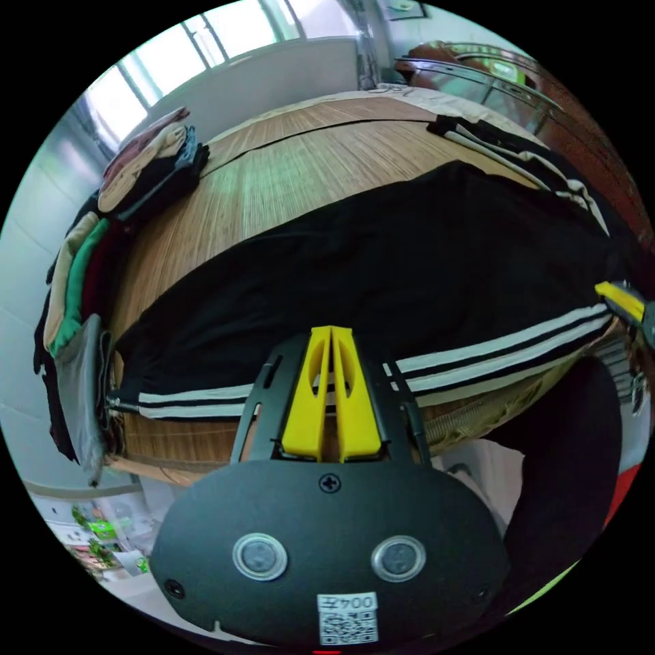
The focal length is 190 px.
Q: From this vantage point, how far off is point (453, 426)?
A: Depth: 15 cm.
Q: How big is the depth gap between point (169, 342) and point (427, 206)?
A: It's 3 cm farther away.
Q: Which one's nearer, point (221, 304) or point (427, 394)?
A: Point (427, 394) is closer.
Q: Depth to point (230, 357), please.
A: Roughly 20 cm from the viewpoint.
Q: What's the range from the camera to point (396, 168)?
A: 27 cm or so.
